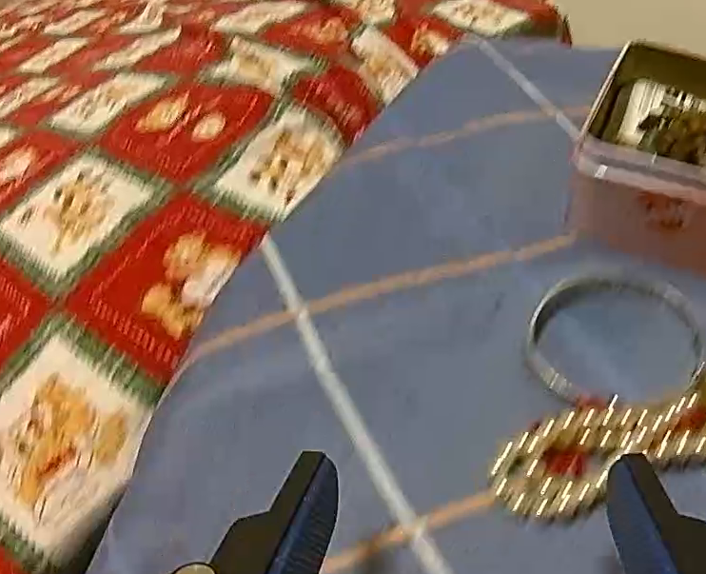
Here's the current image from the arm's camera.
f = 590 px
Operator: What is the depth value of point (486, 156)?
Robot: about 28.2 centimetres
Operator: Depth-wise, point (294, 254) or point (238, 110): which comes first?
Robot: point (294, 254)
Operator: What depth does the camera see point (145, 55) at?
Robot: about 46.4 centimetres
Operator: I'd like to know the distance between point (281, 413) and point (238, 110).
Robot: about 23.1 centimetres
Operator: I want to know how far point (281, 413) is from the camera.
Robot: about 17.9 centimetres
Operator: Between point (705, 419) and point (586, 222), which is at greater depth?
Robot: point (586, 222)
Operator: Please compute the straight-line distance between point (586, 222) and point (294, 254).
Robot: about 12.3 centimetres
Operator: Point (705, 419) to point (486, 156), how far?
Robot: about 17.1 centimetres
